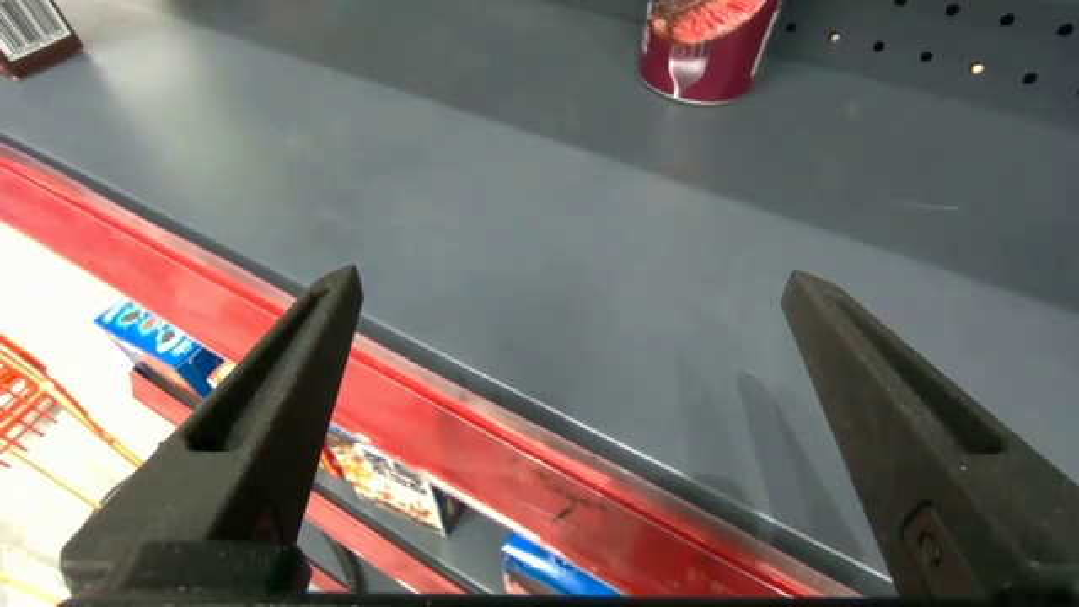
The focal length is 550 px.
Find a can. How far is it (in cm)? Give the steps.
Location: (705, 34)
Opposite edges: (643, 52), (762, 52)
Apparent size = 762 - 643 = 119 px
Real size ≈ 7.2 cm
Depth = focal length * real size / apparent size = 550 * 7.2 / 119 = 33.3 cm
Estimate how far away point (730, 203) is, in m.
0.267
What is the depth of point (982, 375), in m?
0.208
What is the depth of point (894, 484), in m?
0.085
